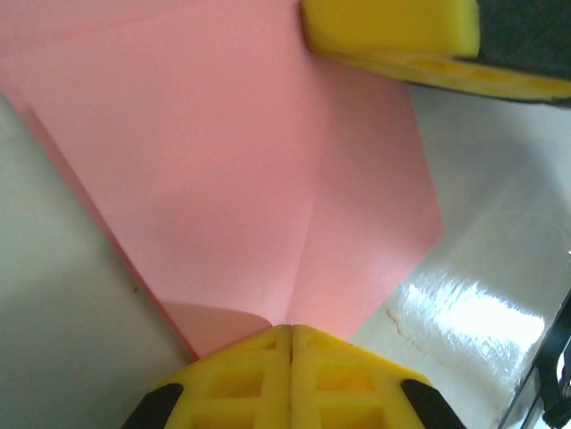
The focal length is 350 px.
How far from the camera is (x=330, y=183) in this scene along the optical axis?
3.92 inches

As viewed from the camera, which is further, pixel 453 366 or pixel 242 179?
pixel 453 366

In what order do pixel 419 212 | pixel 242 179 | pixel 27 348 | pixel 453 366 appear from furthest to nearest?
1. pixel 453 366
2. pixel 419 212
3. pixel 242 179
4. pixel 27 348

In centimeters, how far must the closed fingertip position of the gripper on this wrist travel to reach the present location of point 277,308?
1.0

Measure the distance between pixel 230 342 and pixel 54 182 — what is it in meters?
0.052

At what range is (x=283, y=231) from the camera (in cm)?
9.2

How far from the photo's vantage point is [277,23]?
8.3 centimetres

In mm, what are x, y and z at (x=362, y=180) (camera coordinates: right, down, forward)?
(23, -10, 107)

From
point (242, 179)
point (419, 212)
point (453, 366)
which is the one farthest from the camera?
point (453, 366)

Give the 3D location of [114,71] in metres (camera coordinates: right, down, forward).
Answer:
(-0.032, -0.027, 0.065)

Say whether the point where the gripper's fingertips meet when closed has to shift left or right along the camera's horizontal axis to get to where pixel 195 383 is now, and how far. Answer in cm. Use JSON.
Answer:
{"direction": "left", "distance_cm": 1.8}

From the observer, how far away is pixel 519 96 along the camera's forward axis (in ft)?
0.284

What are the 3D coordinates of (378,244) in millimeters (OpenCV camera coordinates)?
(30, 10, 115)

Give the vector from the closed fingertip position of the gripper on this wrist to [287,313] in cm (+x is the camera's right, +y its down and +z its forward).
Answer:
(-0.1, -0.8, 0.2)

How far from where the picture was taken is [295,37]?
0.087m

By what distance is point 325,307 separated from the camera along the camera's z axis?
104 millimetres

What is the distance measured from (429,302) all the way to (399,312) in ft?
0.063

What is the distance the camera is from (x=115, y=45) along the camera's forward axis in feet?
0.211

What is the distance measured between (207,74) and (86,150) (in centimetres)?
2.9

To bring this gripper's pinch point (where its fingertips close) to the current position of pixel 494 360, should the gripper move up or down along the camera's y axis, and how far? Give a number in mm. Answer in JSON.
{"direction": "down", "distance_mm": 42}

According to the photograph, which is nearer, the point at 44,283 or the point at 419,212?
the point at 44,283

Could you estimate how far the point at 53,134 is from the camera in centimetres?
6.1

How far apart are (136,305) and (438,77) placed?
0.282ft

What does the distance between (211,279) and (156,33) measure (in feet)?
0.173

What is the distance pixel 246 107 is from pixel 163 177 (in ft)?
0.083

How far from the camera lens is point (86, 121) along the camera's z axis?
0.063 meters

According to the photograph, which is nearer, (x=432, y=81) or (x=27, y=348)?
(x=27, y=348)
